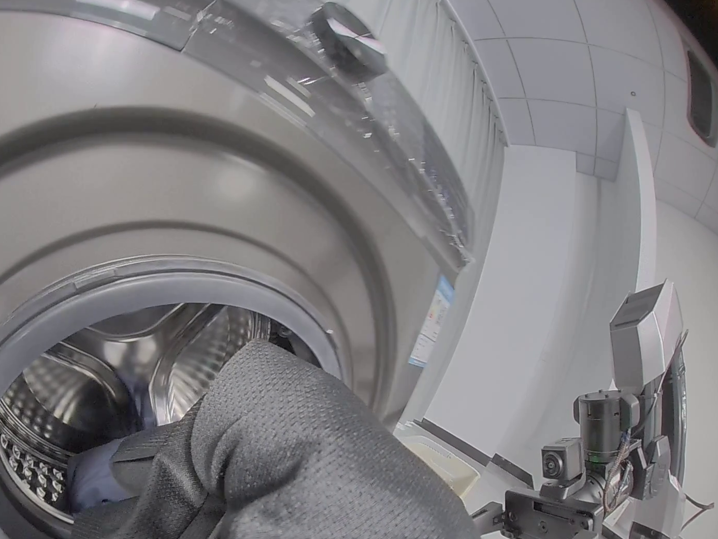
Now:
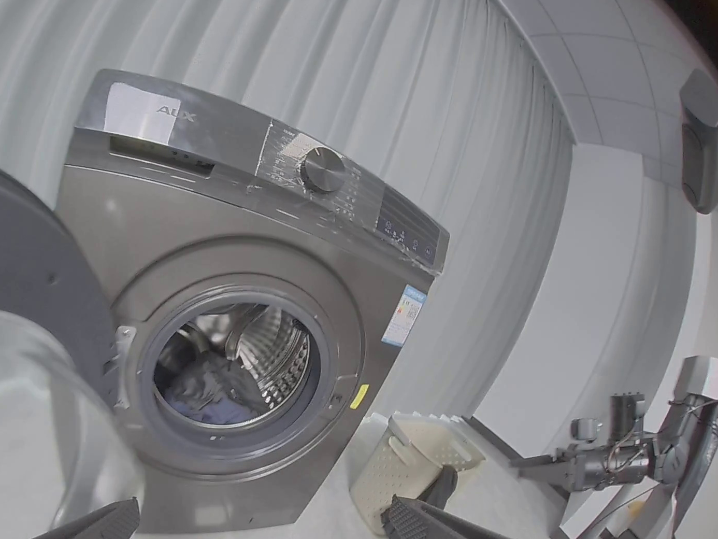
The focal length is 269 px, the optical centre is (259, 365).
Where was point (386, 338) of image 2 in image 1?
[413, 358]
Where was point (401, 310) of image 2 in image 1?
[432, 314]
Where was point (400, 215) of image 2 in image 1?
[443, 166]
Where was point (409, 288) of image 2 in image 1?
[442, 280]
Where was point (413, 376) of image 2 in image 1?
hidden
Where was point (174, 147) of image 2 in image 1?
out of view
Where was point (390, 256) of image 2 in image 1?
[433, 225]
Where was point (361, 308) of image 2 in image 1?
[394, 311]
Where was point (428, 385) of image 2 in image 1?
hidden
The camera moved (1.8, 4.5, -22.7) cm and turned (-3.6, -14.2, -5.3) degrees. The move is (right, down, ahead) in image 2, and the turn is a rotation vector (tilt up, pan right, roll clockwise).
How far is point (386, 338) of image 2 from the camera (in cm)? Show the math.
Same point in image 1: (413, 358)
Lens distortion: too large to triangulate
Depth ≈ 46.5 cm
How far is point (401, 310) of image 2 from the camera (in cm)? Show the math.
Same point in image 1: (432, 314)
Lens distortion: too large to triangulate
Depth ≈ 44.5 cm
